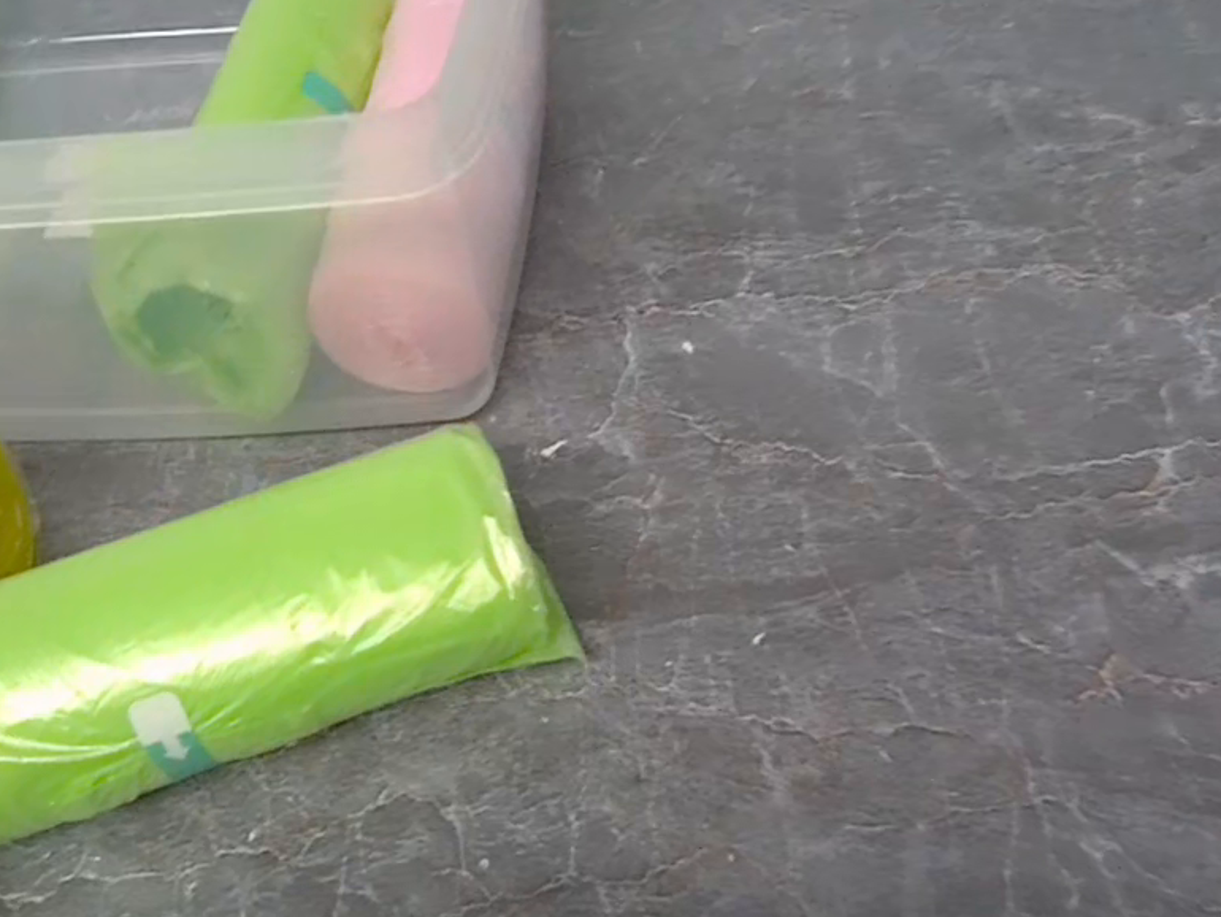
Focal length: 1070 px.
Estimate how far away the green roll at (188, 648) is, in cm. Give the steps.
Real span ≈ 4.8 cm
Edges: (150, 530), (225, 760)
Apparent span = √((225 − 150)² + (760 − 530)²) = 242 px
Depth = focal length × real span / apparent span = 1070 × 4.8 / 242 = 21.2 cm
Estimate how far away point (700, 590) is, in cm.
25.5
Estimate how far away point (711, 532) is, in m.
0.263
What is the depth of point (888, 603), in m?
0.248
